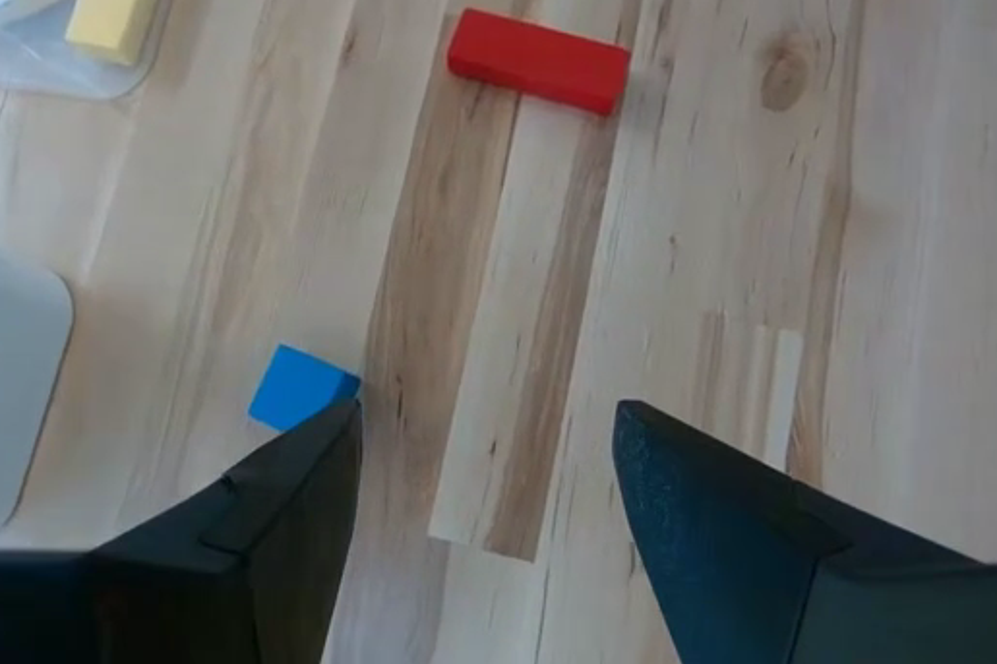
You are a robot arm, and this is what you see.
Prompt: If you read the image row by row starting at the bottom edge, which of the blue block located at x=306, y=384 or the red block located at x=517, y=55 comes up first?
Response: The blue block

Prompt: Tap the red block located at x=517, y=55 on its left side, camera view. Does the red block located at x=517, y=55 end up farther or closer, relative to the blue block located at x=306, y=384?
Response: Farther

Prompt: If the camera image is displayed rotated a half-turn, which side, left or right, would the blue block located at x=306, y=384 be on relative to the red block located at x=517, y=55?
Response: Right

